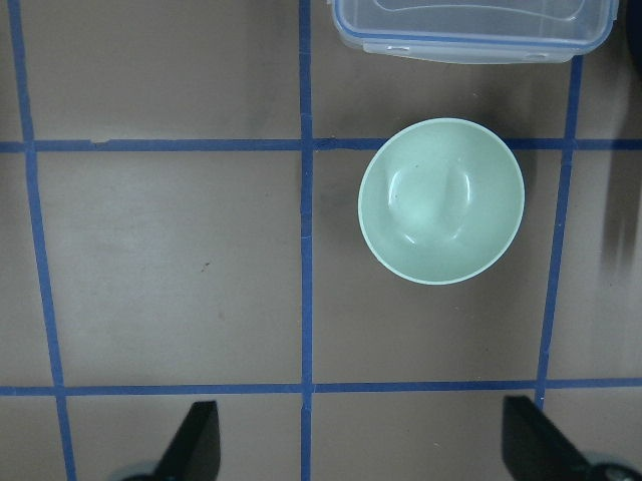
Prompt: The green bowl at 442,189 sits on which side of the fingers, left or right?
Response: right

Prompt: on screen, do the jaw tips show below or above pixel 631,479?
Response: above

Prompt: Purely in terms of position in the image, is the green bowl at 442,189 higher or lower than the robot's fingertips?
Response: higher

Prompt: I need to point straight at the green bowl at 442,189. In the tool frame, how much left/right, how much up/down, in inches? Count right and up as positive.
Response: [4, 3]

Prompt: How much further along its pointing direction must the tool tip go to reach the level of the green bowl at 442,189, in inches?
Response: 11

